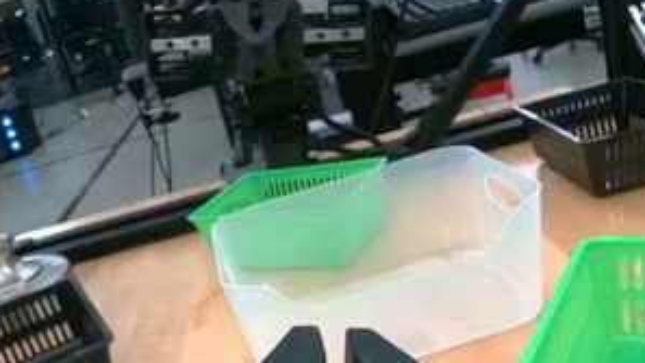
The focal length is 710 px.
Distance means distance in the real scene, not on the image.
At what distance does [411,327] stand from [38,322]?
0.315 metres

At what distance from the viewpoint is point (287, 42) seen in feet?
1.866

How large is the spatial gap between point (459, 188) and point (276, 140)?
267 millimetres

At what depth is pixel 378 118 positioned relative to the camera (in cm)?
101.9

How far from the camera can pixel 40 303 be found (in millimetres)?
555

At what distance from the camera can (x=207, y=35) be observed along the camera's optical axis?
0.593 meters

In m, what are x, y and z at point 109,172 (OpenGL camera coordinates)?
(-1.447, 0.058, -4.691)

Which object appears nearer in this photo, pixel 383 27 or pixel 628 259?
pixel 628 259

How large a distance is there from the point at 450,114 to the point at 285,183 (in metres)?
0.204

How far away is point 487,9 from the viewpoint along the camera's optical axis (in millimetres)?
1152

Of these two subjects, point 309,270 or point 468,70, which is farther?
point 468,70

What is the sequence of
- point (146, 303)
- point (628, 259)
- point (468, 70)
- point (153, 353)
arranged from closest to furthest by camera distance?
1. point (628, 259)
2. point (153, 353)
3. point (146, 303)
4. point (468, 70)

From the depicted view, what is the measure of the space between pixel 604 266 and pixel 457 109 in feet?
1.338

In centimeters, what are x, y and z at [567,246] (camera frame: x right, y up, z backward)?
(17.5, -4.8, -51.9)

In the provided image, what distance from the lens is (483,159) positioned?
48.5 centimetres

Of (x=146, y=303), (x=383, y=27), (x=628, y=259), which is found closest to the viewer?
(x=628, y=259)

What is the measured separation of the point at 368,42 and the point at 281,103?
154 mm

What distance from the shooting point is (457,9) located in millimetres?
1150

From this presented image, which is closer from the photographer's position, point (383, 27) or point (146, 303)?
point (146, 303)

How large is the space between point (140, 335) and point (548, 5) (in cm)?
76.1

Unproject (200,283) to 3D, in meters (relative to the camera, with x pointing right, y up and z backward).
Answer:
(-0.112, -0.093, -0.630)

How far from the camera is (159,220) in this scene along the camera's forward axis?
0.782 meters

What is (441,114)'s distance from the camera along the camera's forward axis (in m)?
0.777
